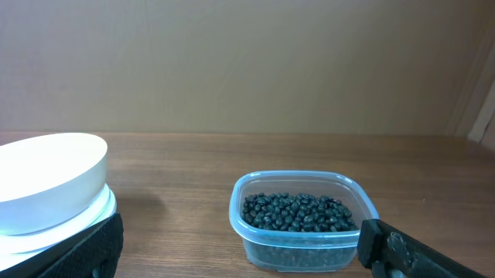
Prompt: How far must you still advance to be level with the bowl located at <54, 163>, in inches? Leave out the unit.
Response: 10.2

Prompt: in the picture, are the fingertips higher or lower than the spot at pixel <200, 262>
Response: higher

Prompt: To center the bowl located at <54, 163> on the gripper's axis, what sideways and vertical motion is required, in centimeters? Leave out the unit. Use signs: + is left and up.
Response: 29.5, -12.2

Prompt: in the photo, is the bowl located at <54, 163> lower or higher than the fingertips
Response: higher

